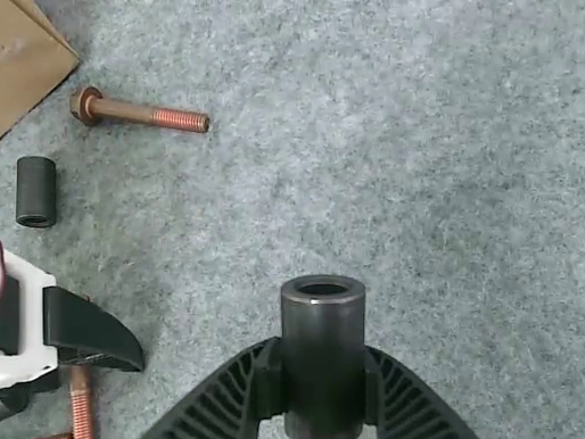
**Question:** What's the depth to the short black sleeve @ <38, 191>, in centimetres?
**Answer:** 26.5

**Question:** Tell me how far into the scene the cardboard box sits, measured from the camera. I need it in centimetres.
**Answer:** 26.1

**Question:** Which is at a greater distance from the camera, the dark sleeve @ <322, 331> or the loose bolt?
**Answer:** loose bolt

